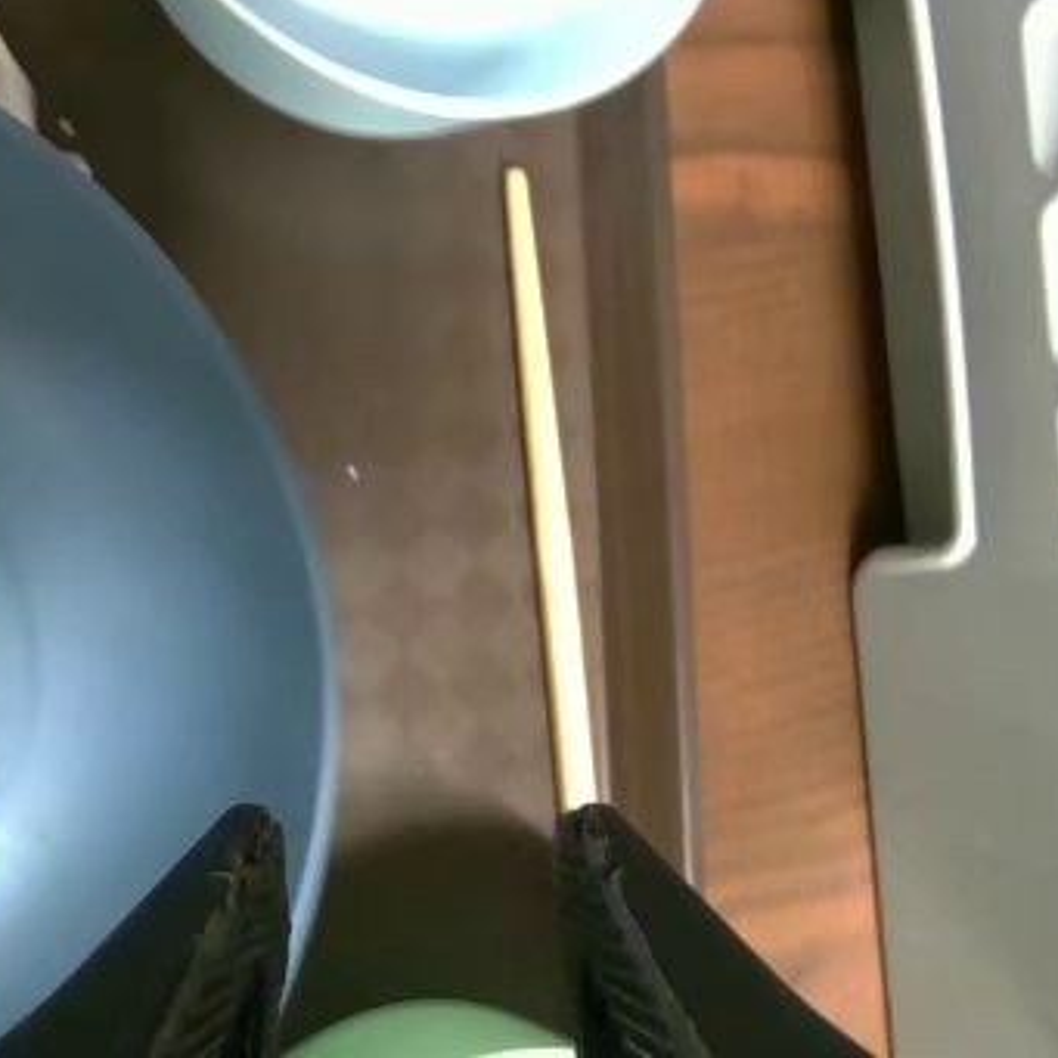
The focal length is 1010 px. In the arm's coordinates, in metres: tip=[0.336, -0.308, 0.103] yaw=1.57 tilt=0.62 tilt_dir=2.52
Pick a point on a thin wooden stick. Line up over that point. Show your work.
Thin wooden stick: at (572, 736)
Going straight down, the gripper lands at: (217, 711)
Gap right in the picture ≈ 0.082 m
Gap up in the picture ≈ -0.013 m
Picture right, in the arm's axes = (cos(yaw), sin(yaw)) = (cos(1.57), sin(1.57)) = (0.001, 1.000)
Picture up, in the arm's axes = (-sin(yaw), cos(yaw)) = (-1.000, 0.001)
Move = gap right × picture right + gap up × picture up = 0.082 × (0.001, 1.000) + (-0.013) × (-1.000, 0.001) = (0.013, 0.082) m
Goal = tip + move = (0.336, -0.308) + (0.013, 0.082) = (0.349, -0.226) m
Distance to move = √(0.013² + 0.082²) = 0.083 m
Lined up before the move (within 0.02 m)? 0.083 ≥ 0.02, so no
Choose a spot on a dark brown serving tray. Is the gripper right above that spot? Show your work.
Dark brown serving tray: at (330, 237)
Going straight down, the gripper lands at: (217, 711)
Gap right in the picture ≈ 0.024 m
Gap up in the picture ≈ 0.091 m
Picture right, in the arm's axes = (cos(yaw), sin(yaw)) = (cos(1.57), sin(1.57)) = (0.001, 1.000)
Picture up, in the arm's axes = (-sin(yaw), cos(yaw)) = (-1.000, 0.001)
Move = gap right × picture right + gap up × picture up = 0.024 × (0.001, 1.000) + 0.091 × (-1.000, 0.001) = (-0.091, 0.024) m
Goal = tip + move = (0.336, -0.308) + (-0.091, 0.024) = (0.245, -0.284) m
Distance to move = √((-0.091)² + 0.024²) = 0.094 m
Lined up (within 0.02 m)? 0.094 ≥ 0.02, so no
